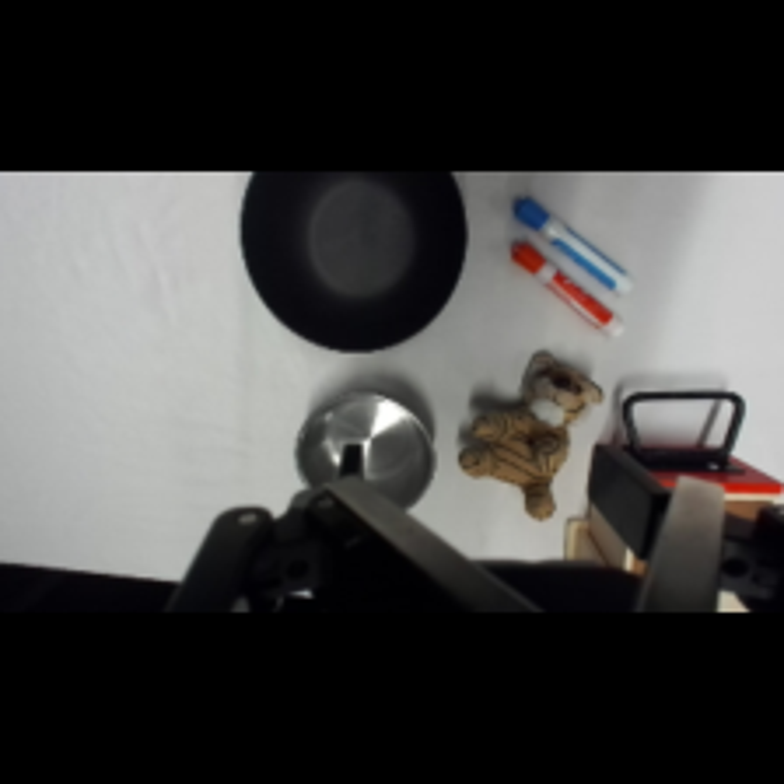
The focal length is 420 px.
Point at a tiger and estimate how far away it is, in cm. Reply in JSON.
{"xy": [530, 432], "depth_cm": 39.1}
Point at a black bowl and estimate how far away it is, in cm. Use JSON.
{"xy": [355, 257], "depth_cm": 38.9}
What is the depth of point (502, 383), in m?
0.42
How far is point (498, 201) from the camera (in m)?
0.37
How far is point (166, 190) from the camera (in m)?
0.38
